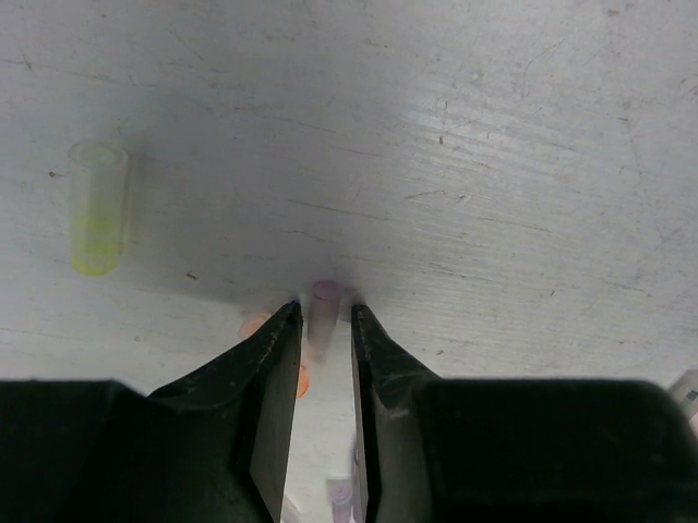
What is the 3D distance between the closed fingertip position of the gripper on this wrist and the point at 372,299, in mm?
17

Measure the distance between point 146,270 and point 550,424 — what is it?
13.2 centimetres

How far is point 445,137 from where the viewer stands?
0.107 m

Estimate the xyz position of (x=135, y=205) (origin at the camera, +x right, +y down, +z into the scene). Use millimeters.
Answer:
(-58, -17, 121)

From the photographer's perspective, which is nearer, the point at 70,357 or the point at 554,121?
the point at 554,121

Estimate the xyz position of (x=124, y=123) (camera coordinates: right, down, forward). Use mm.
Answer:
(-54, -35, 106)

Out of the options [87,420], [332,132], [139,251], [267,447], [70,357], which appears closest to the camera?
[87,420]

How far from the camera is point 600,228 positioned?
0.409 ft

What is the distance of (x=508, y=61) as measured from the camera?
0.095 meters

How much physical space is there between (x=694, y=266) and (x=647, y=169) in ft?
0.150

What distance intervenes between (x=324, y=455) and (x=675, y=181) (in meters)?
0.190

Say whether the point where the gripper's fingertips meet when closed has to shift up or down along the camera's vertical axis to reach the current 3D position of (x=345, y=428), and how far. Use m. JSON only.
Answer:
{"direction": "down", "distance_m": 0.061}

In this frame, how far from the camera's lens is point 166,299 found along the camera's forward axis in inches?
5.75

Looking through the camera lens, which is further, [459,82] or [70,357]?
[70,357]

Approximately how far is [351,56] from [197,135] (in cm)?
4.3

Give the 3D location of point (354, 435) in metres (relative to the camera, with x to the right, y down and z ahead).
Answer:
(0.007, 0.082, 0.207)

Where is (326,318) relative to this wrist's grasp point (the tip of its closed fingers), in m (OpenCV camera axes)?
(0.000, 0.002, 0.002)

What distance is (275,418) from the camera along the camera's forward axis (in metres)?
0.096

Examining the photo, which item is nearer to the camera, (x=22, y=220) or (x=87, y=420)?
(x=87, y=420)

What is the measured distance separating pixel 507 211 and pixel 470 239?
1.3cm

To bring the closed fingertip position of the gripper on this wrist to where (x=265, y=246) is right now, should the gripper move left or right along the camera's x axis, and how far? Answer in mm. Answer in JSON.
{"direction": "left", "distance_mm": 18}

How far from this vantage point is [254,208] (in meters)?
0.122

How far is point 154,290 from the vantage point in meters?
0.144

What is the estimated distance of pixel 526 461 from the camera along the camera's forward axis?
1.20 inches

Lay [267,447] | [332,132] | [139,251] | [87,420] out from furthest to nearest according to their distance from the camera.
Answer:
[139,251] → [332,132] → [267,447] → [87,420]

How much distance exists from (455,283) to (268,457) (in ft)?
0.268

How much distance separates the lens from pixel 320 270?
0.449 ft
